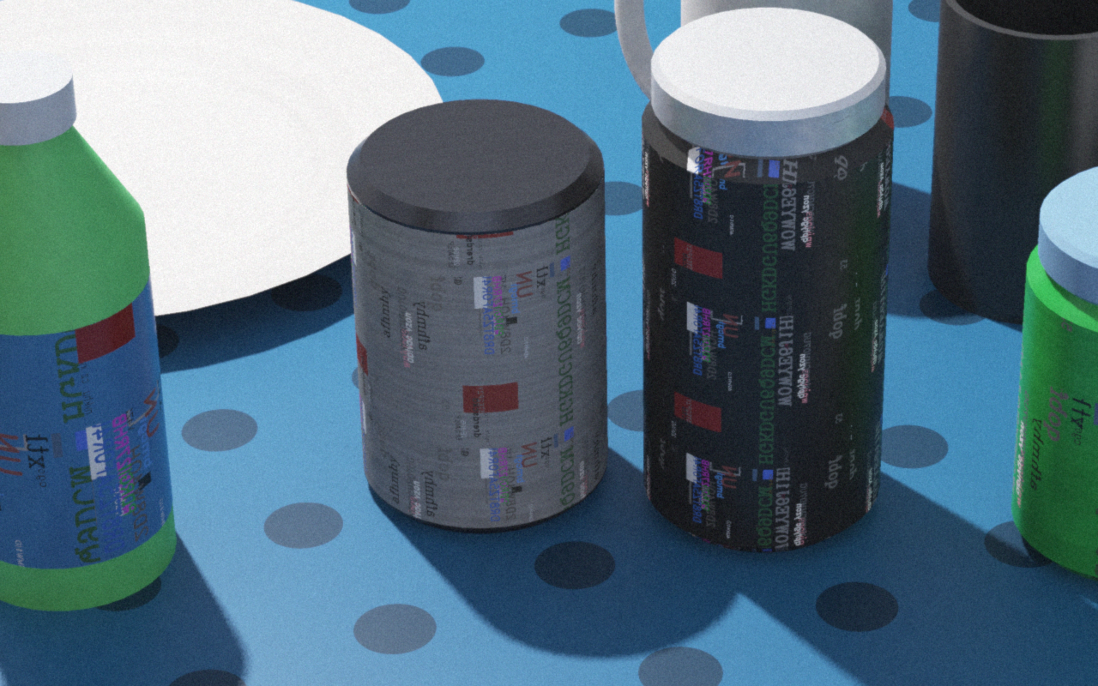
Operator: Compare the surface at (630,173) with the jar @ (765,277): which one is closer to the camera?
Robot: the jar @ (765,277)
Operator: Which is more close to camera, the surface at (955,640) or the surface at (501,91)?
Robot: the surface at (955,640)
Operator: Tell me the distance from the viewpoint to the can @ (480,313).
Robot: approx. 0.959 m
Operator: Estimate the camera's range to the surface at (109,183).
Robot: approx. 0.935 m
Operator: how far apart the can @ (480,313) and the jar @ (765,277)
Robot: approx. 0.082 m
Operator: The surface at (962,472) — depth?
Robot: approx. 1.027 m
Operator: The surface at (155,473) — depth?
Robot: approx. 0.975 m
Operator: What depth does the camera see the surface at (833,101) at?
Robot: approx. 0.918 m
